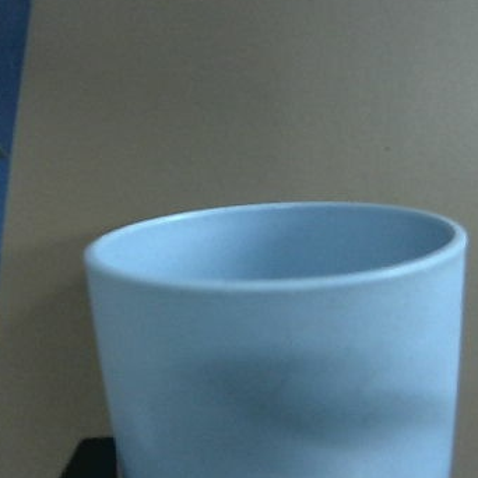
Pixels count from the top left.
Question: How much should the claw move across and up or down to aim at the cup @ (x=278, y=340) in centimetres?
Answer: left: 0.8, up: 3.8

